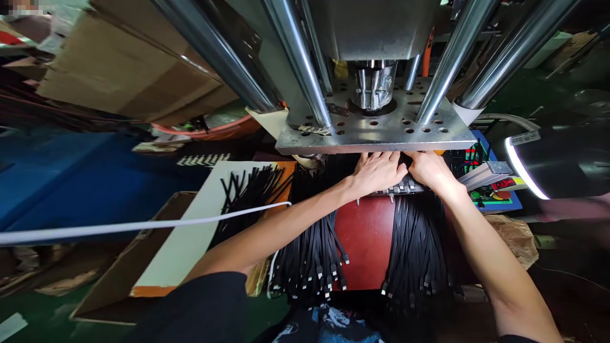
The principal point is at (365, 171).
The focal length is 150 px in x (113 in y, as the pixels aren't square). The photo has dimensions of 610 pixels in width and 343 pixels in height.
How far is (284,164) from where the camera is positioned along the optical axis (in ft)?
1.469

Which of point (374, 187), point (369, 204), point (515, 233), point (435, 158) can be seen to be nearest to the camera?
point (374, 187)

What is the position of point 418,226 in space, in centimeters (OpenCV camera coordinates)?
(12.5, 17.2, 34.9)

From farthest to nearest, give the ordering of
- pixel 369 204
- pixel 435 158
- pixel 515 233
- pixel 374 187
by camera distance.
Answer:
1. pixel 515 233
2. pixel 369 204
3. pixel 435 158
4. pixel 374 187

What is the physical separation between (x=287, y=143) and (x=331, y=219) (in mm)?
259

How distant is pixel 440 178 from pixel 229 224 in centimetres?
48.4

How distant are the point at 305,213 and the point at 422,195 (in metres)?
0.294

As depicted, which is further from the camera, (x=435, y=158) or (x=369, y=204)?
(x=369, y=204)

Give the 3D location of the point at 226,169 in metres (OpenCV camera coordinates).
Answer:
(-0.420, -0.007, 0.449)

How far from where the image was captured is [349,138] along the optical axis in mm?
301

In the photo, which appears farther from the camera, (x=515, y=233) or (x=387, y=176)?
(x=515, y=233)

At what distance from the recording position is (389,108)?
26.4 centimetres

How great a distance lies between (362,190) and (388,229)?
179mm

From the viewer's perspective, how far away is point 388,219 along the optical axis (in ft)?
1.190

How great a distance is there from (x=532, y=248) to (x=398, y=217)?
64.7 cm

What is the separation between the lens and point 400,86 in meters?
0.286

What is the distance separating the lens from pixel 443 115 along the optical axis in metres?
0.235

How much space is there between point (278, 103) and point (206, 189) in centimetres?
39.7

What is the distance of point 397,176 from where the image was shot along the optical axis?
0.953 feet

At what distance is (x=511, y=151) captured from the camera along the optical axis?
5.37 inches

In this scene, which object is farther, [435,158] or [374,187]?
[435,158]

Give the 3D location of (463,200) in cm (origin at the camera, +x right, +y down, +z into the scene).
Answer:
(17.1, 6.9, 26.1)

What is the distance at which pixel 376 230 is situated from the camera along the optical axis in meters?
0.349
